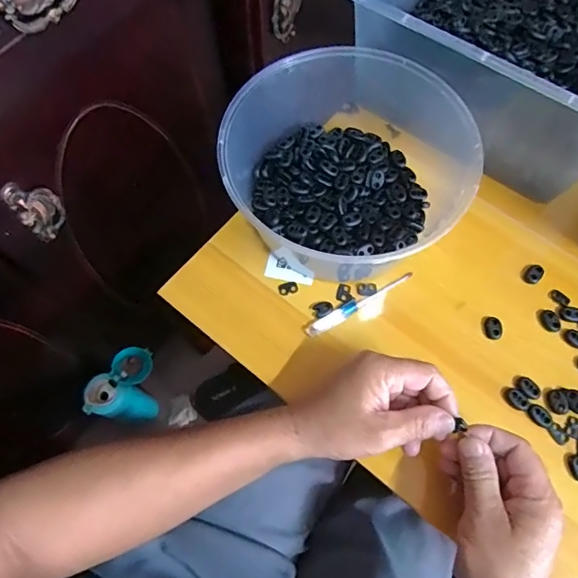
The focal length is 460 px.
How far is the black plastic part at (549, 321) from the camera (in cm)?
44.1
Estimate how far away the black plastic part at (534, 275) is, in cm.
45.9
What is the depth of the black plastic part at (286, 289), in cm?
45.7
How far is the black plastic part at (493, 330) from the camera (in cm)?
43.9
